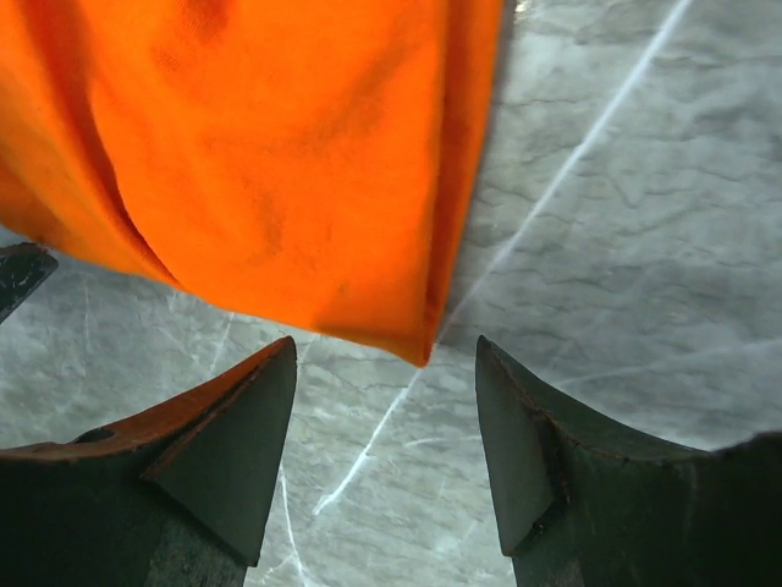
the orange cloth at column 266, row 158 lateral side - left
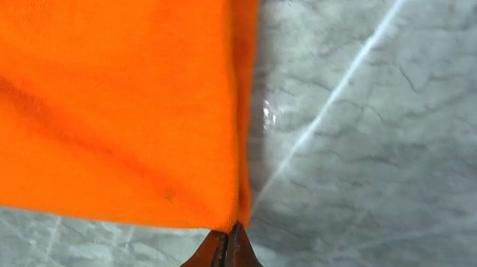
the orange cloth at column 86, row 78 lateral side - left
